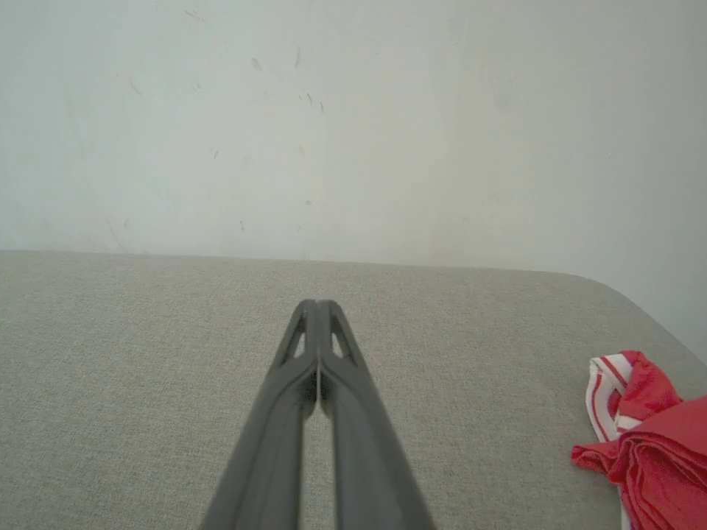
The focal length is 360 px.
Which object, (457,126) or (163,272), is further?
(457,126)

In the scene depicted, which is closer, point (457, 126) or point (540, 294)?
point (540, 294)

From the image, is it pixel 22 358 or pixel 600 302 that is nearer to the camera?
pixel 22 358

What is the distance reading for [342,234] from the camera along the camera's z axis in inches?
25.61

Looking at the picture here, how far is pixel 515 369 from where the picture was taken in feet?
1.033

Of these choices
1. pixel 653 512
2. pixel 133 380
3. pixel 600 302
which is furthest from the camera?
pixel 600 302

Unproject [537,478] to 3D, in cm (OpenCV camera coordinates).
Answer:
(11.8, 13.6, 22.8)

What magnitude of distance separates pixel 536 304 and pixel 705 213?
413 mm

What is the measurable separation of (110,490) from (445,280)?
389 mm

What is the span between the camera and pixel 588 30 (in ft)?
1.670

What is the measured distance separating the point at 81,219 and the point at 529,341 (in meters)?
0.779

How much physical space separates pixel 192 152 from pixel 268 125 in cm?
14.0

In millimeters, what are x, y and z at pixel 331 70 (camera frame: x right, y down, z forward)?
(-32, -281, 543)

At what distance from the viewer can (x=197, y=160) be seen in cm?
60.7

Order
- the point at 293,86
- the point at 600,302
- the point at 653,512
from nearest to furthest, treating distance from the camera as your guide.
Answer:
the point at 653,512 → the point at 600,302 → the point at 293,86

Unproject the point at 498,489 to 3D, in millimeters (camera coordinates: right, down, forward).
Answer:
(90, 138, 219)

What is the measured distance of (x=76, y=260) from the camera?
0.487 m

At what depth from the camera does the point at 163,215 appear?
0.653m

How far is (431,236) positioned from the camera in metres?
0.643

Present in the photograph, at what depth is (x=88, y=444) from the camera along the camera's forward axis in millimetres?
218

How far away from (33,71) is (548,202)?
856mm

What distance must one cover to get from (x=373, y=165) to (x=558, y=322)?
35.2 cm

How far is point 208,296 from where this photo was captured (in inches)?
15.43
